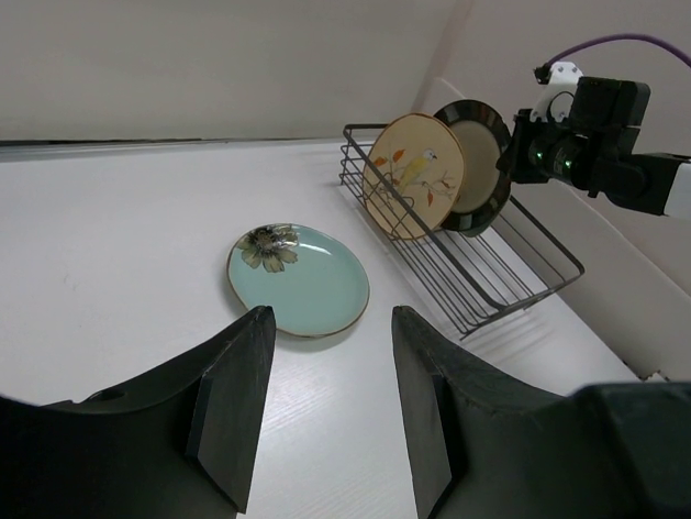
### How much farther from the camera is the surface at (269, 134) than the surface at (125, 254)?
approx. 31.1 cm

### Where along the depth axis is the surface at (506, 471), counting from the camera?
approx. 5.2 cm

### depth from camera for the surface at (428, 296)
approx. 67.6 cm

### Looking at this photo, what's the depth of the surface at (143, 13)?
approx. 57.4 cm

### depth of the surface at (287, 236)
approx. 63.5 cm

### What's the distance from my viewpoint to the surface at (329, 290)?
approx. 60.0 cm

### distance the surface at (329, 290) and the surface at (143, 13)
approx. 44.7 cm

